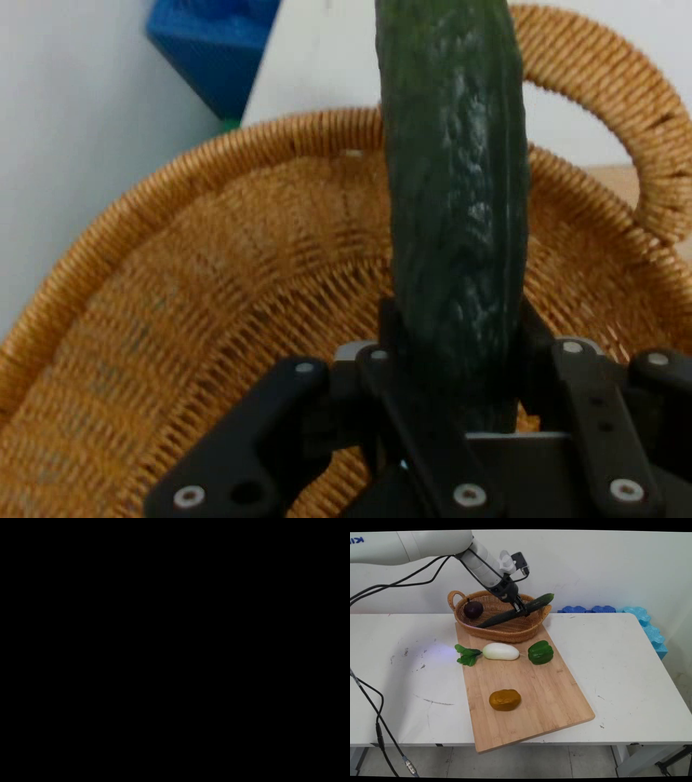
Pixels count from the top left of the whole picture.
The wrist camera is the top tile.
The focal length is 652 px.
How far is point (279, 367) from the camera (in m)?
0.14
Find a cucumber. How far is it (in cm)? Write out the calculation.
Location: (454, 196)
Edges: (391, 209), (527, 200)
Apparent span = sqrt((527 - 391)**2 + (209 - 200)**2) = 136 px
True span ~ 3.1 cm
Depth = focal length * true span / apparent span = 652 * 3.1 / 136 = 14.9 cm
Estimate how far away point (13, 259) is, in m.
0.46
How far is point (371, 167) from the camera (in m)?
0.26
